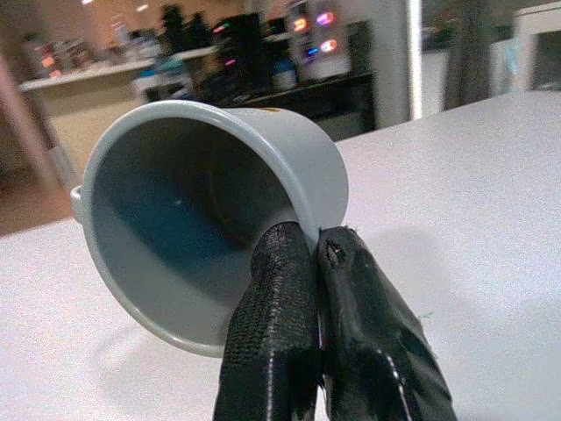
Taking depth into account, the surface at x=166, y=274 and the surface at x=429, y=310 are 0.212 m apart.
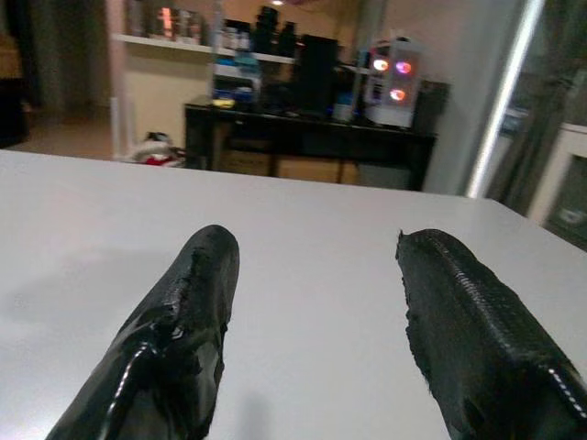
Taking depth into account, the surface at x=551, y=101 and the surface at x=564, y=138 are 0.369 m apart.
